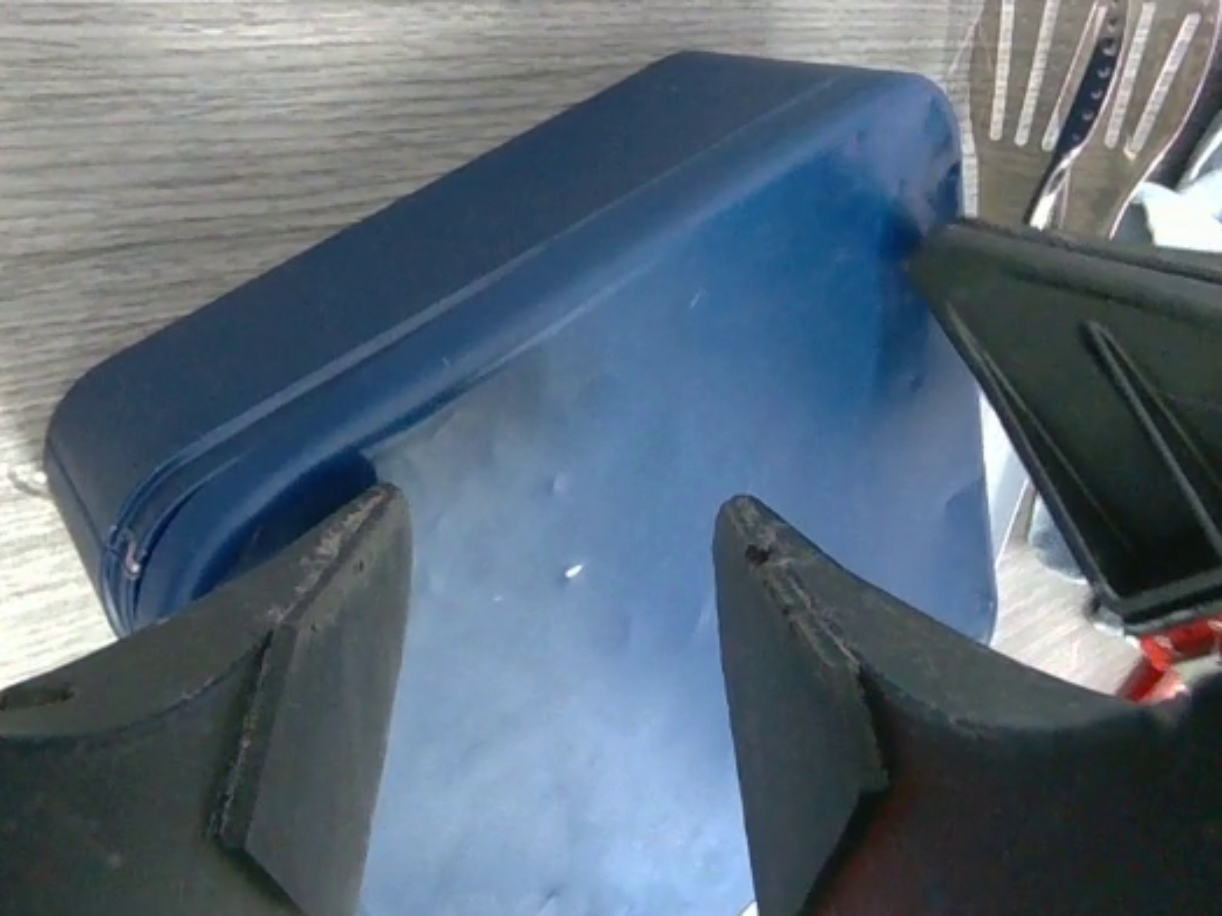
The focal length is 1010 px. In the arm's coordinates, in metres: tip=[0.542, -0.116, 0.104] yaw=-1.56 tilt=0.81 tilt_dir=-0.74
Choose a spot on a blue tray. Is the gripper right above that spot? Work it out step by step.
Blue tray: pixel (618, 337)
Where the gripper would land: (497, 467)
Error right in the image ~ 0.023 m
Error up in the image ~ 0.018 m
Image right, in the arm's axes = (cos(yaw), sin(yaw)) = (cos(-1.56), sin(-1.56)) = (0.011, -1.000)
Image up, in the arm's axes = (-sin(yaw), cos(yaw)) = (1.000, 0.011)
Move = error right * image right + error up * image up = 0.023 * (0.011, -1.000) + 0.018 * (1.000, 0.011) = (0.018, -0.023) m
New position = tip + move = (0.542, -0.116) + (0.018, -0.023) = (0.560, -0.139) m
Length of the move = sqrt(0.018**2 + (-0.023)**2) = 0.029 m
Lined up (within 0.02 m)? 0.029 >= 0.02, so no
